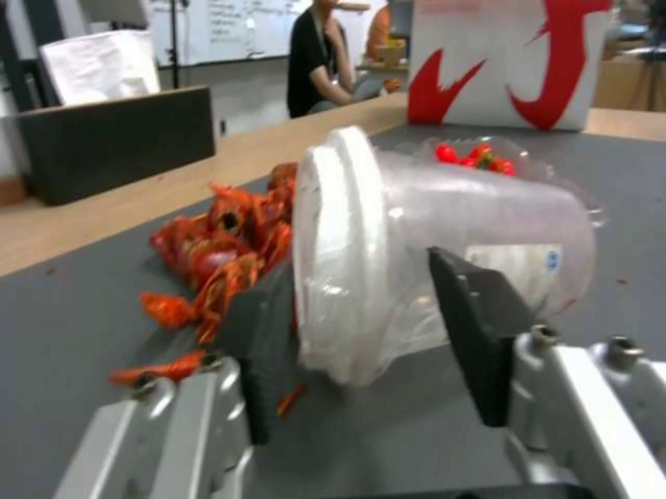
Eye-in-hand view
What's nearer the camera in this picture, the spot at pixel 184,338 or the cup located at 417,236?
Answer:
The cup located at 417,236.
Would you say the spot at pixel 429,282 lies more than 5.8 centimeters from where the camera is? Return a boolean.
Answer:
True
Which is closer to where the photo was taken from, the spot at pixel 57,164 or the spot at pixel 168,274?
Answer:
The spot at pixel 168,274.
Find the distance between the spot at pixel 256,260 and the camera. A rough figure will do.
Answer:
Approximately 20 centimeters.
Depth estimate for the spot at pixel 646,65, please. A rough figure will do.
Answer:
Approximately 120 centimeters.
